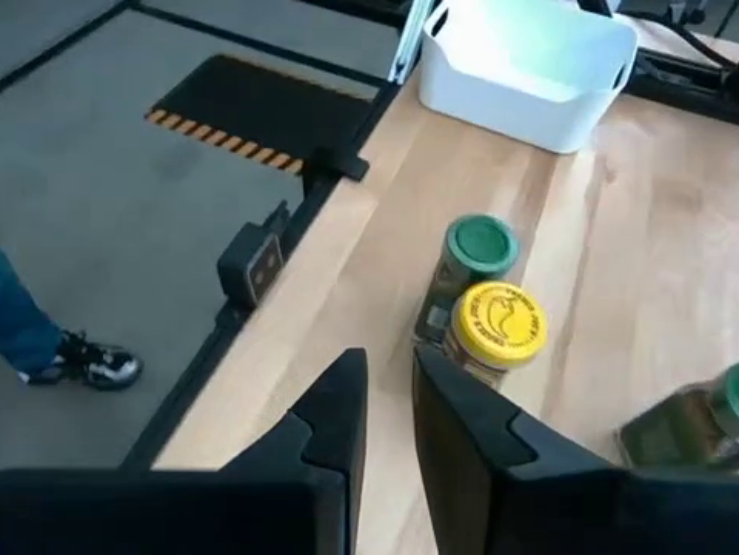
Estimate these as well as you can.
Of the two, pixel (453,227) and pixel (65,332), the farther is pixel (65,332).
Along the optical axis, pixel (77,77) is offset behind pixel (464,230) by 58.6 in.
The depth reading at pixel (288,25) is 83.7 in.
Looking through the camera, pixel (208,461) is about 12.5 in away.
